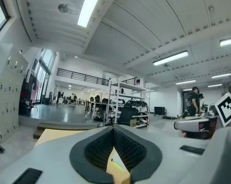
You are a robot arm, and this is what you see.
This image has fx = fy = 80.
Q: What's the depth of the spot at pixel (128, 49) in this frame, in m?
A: 2.24
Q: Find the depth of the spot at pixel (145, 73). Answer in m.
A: 3.99
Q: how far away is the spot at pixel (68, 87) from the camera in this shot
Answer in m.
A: 4.13
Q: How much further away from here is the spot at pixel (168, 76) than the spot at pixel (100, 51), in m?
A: 1.39
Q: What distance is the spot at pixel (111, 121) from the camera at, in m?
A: 2.07
